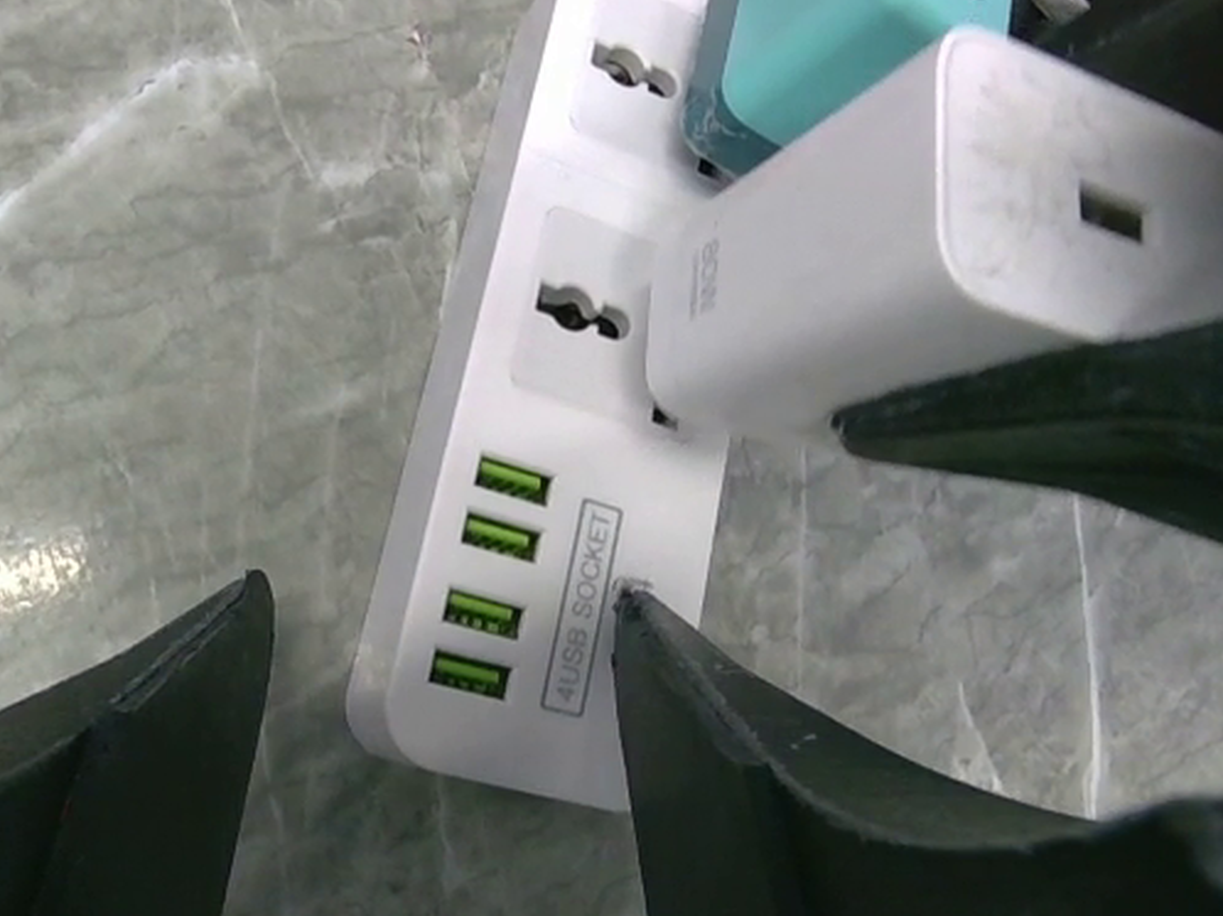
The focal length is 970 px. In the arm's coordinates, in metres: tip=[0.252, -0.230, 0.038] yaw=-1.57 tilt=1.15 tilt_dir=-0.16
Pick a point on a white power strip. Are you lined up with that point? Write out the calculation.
White power strip: pixel (485, 656)
Going straight down, the gripper lands at: (439, 606)
Gap right in the image: about 0.006 m
Gap up in the image: about -0.007 m
Image right, in the arm's axes = (cos(yaw), sin(yaw)) = (cos(-1.57), sin(-1.57)) = (0.001, -1.000)
Image up, in the arm's axes = (-sin(yaw), cos(yaw)) = (1.000, 0.001)
Move = gap right * image right + gap up * image up = 0.006 * (0.001, -1.000) + (-0.007) * (1.000, 0.001) = (-0.007, -0.006) m
New position = tip + move = (0.252, -0.230) + (-0.007, -0.006) = (0.245, -0.236) m
Length of the move = sqrt((-0.007)^2 + (-0.006)^2) = 0.009 m
Lined up (within 0.02 m)? 0.009 < 0.02, so yes
